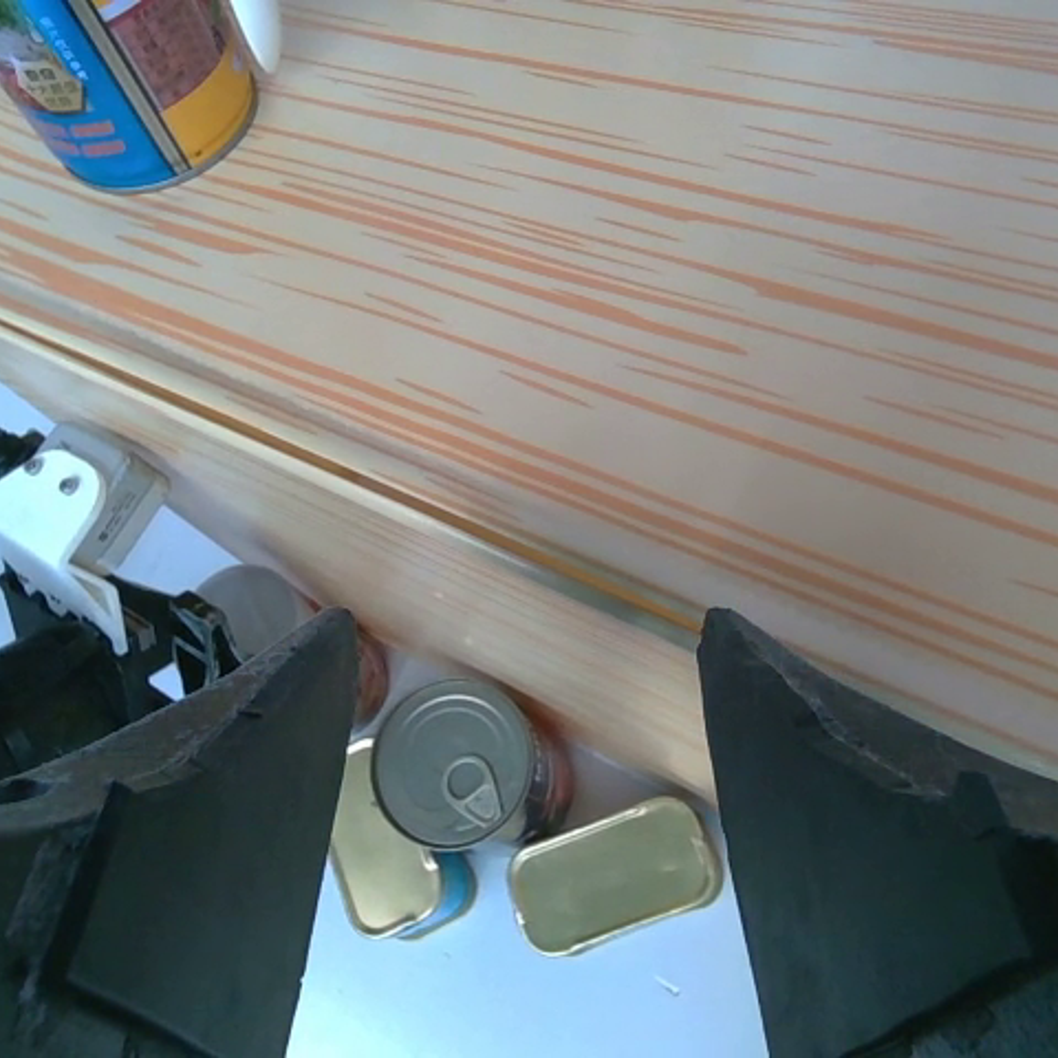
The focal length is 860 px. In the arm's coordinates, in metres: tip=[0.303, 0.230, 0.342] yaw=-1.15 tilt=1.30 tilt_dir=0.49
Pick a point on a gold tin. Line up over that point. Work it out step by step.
Gold tin: at (633, 869)
Going straight down, the gripper lands at: (664, 795)
Gap right in the image: about -0.016 m
Gap up in the image: about -0.032 m
Image right, in the arm's axes = (cos(yaw), sin(yaw)) = (cos(-1.15), sin(-1.15)) = (0.408, -0.913)
Image up, in the arm's axes = (-sin(yaw), cos(yaw)) = (0.913, 0.408)
Move = gap right * image right + gap up * image up = -0.016 * (0.408, -0.913) + (-0.032) * (0.913, 0.408) = (-0.036, 0.002) m
Goal = tip + move = (0.303, 0.230) + (-0.036, 0.002) = (0.267, 0.232) m
Length of the move = sqrt((-0.036)^2 + 0.002^2) = 0.036 m
Lined up before moving (within 0.02 m)? 0.036 >= 0.02, so no
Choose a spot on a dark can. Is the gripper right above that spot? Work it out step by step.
Dark can: at (468, 772)
Going straight down, the gripper lands at: (664, 795)
Gap right in the image: about -0.080 m
Gap up in the image: about 0.006 m
Image right, in the arm's axes = (cos(yaw), sin(yaw)) = (cos(-1.15), sin(-1.15)) = (0.408, -0.913)
Image up, in the arm's axes = (-sin(yaw), cos(yaw)) = (0.913, 0.408)
Move = gap right * image right + gap up * image up = -0.080 * (0.408, -0.913) + 0.006 * (0.913, 0.408) = (-0.027, 0.075) m
Goal = tip + move = (0.303, 0.230) + (-0.027, 0.075) = (0.276, 0.305) m
Length of the move = sqrt((-0.027)^2 + 0.075^2) = 0.080 m
Lined up (within 0.02 m)? 0.080 >= 0.02, so no
